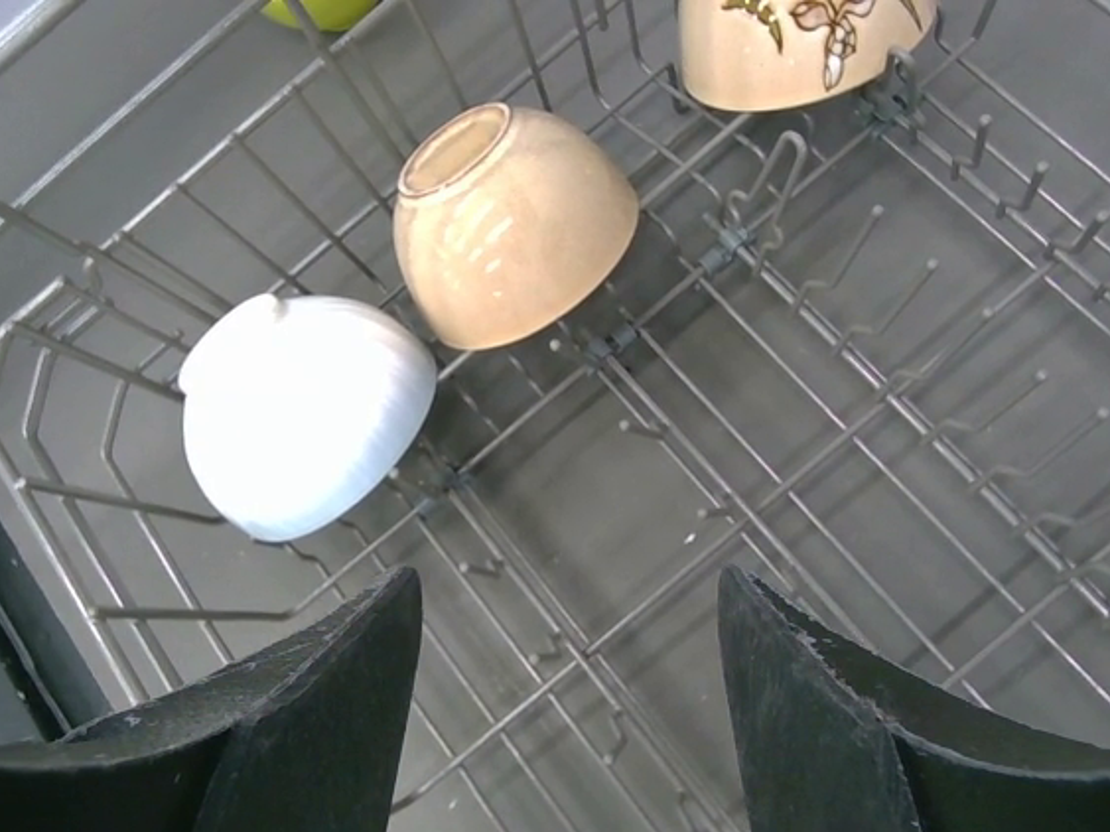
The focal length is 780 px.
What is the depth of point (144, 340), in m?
0.470
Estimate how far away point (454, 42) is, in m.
0.477
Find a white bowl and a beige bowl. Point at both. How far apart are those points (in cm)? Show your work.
White bowl: at (308, 389), depth ~ 30.5 cm
Beige bowl: at (515, 211), depth ~ 30.9 cm
Gap in the image plane ~ 10.8 cm
Depth gap = 30.9 - 30.5 = 0.4 cm
Total distance = sqrt(gap in the image plane**2 + depth gap**2) = sqrt(10.8**2 + 0.4**2) = 10.8 cm
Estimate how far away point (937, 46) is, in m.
0.419
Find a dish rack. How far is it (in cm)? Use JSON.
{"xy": [892, 365], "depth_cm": 38.9}
